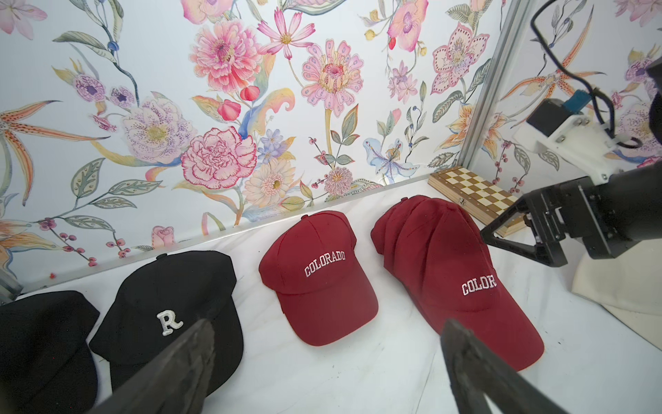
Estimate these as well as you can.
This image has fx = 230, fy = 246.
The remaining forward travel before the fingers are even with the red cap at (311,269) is 235 mm.
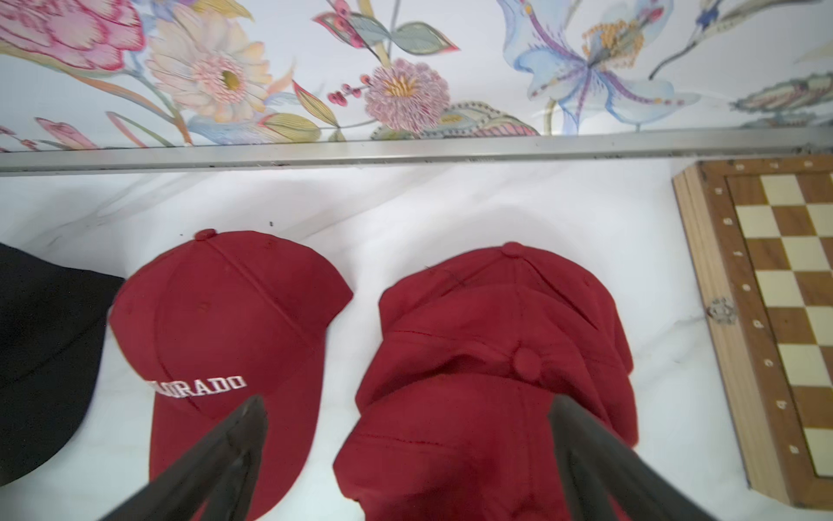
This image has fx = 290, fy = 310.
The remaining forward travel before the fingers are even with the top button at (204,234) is 144 mm.
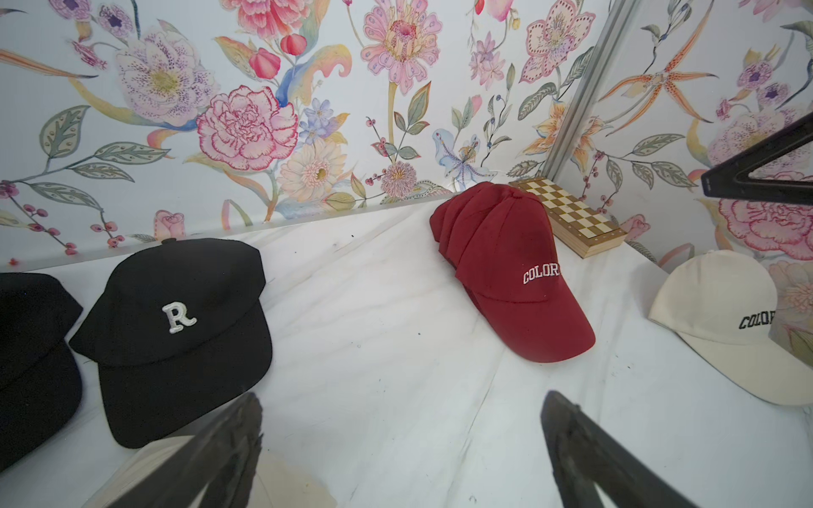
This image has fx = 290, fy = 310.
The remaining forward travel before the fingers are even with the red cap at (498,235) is 308 mm.
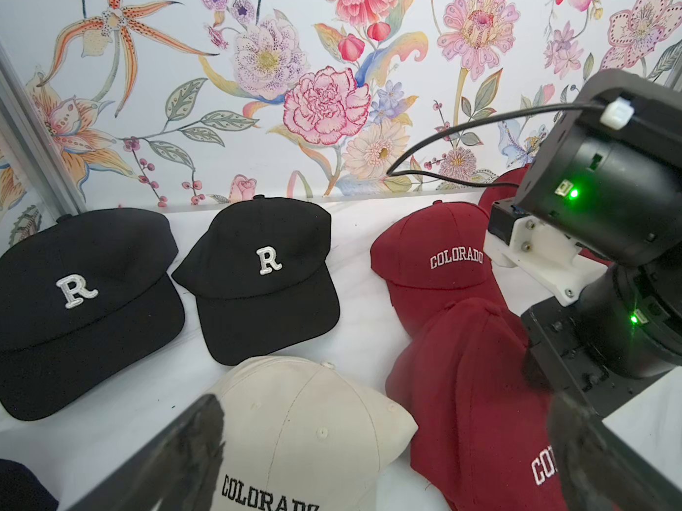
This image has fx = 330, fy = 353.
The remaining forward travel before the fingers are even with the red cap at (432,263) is 315 mm.
